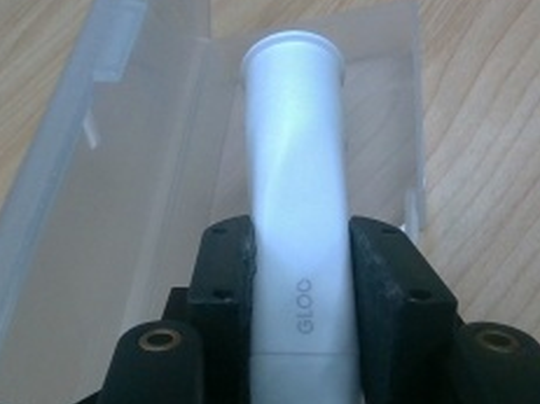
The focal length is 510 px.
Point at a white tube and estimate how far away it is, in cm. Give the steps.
Location: (295, 187)
Opposite edges: (256, 235), (348, 233)
Size in pixels = √((348 - 256)² + (235 - 233)²) = 92 px
True size ≈ 1.8 cm
Distance = focal length · true size / size in pixels = 510 · 1.8 / 92 = 10.0 cm
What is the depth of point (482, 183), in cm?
14.2
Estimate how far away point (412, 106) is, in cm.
16.3
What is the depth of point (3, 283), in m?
0.06
